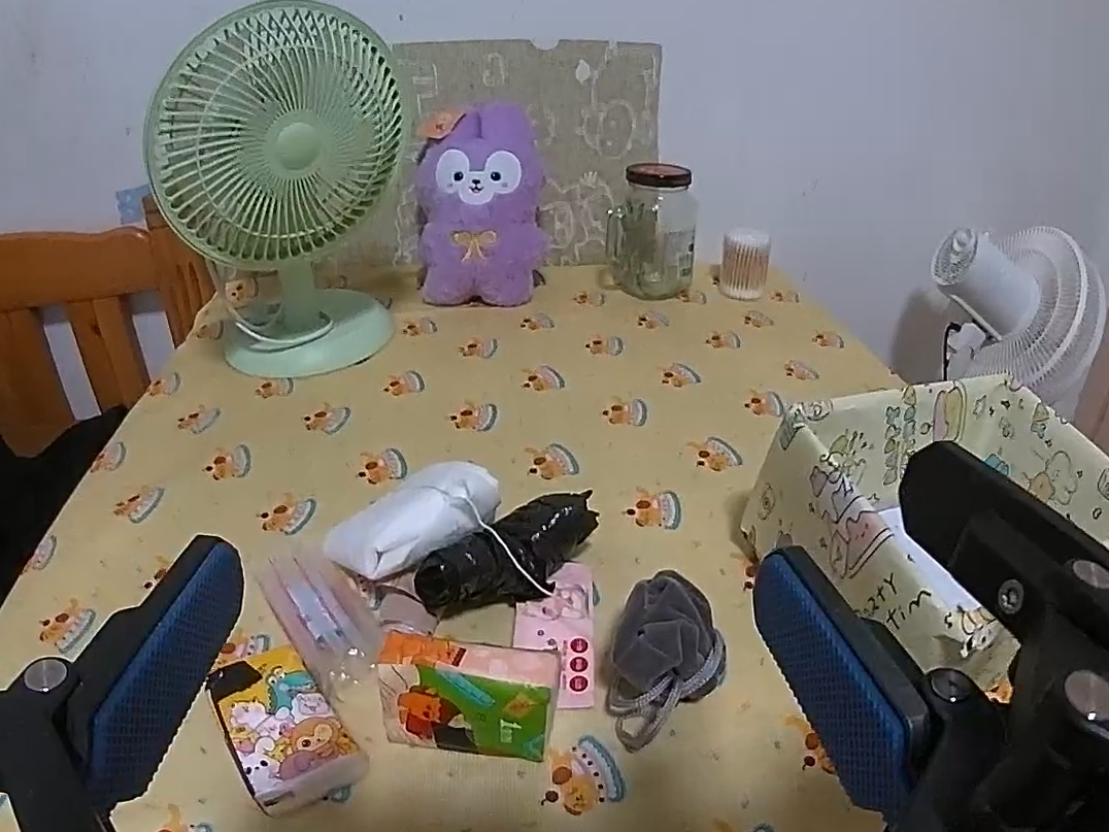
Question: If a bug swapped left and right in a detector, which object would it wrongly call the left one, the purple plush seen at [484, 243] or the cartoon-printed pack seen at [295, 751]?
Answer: the purple plush

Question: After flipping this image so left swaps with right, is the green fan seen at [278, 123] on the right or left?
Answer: right

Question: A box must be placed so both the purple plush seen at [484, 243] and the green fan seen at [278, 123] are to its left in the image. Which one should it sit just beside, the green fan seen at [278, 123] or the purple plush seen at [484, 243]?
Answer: the purple plush

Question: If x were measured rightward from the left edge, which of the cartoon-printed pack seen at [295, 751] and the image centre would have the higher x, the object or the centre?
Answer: the centre

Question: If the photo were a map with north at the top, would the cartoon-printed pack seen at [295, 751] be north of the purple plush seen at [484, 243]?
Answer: no

